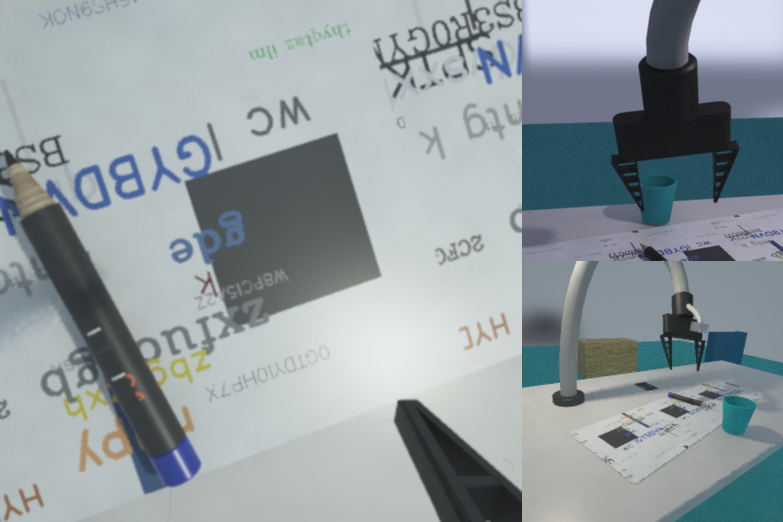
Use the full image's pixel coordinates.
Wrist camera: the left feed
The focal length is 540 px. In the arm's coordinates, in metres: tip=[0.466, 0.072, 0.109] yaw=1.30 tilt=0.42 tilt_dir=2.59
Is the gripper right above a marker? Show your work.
Marker: at (102, 328)
Where the gripper would land: (151, 339)
Offset right in the image ≈ -0.018 m
Offset up in the image ≈ 0.006 m
Image right, in the arm's axes = (cos(yaw), sin(yaw)) = (cos(1.30), sin(1.30)) = (0.267, 0.964)
Image up, in the arm's axes = (-sin(yaw), cos(yaw)) = (-0.964, 0.267)
Move = offset right * image right + offset up * image up = -0.018 * (0.267, 0.964) + 0.006 * (-0.964, 0.267) = (-0.011, -0.016) m
Target = tip + move = (0.466, 0.072) + (-0.011, -0.016) = (0.455, 0.056) m
Length of the move = sqrt((-0.011)^2 + (-0.016)^2) = 0.019 m
Lined up (within 0.02 m)? 0.019 < 0.02, so yes
